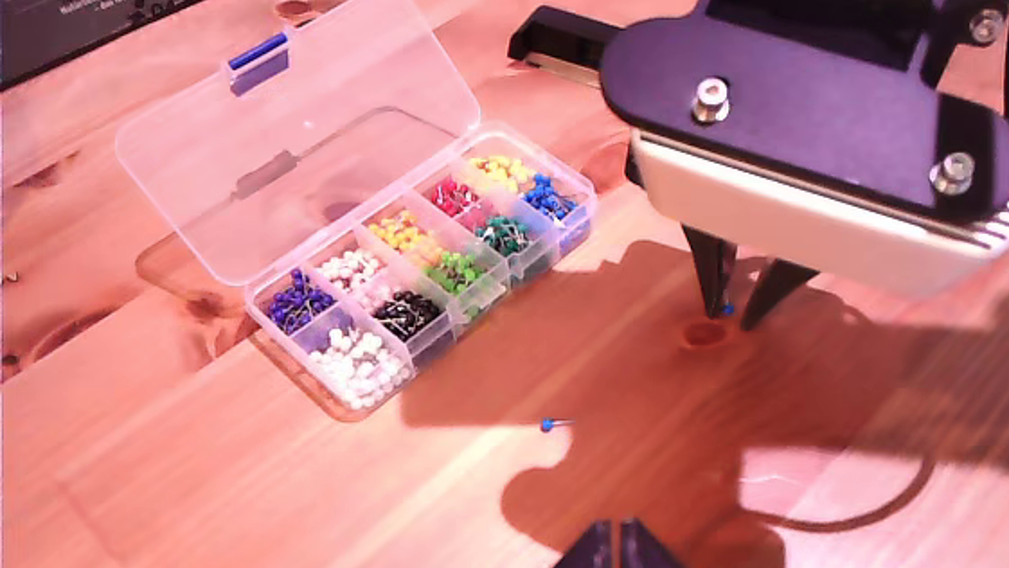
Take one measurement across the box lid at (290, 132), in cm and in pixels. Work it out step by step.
Actual span: about 13.0 cm
Edges: (166, 218), (433, 35)
Apparent span = sqrt((433 - 166)^2 + (218 - 35)^2) = 324 px
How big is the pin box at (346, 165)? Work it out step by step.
Actual span: about 13.1 cm
Edges: (250, 50), (476, 318)
Apparent span = sqrt((476 - 250)^2 + (318 - 50)^2) = 351 px
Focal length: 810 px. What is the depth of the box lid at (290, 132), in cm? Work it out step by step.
Depth = focal length * actual span / apparent span = 810 * 13.0 / 324 = 32.5 cm
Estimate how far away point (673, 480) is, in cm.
27.0
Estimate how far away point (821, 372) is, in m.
0.293
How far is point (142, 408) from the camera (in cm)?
28.6
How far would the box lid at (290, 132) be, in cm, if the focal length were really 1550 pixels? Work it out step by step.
Depth = focal length * actual span / apparent span = 1550 * 13.0 / 324 = 62.2 cm
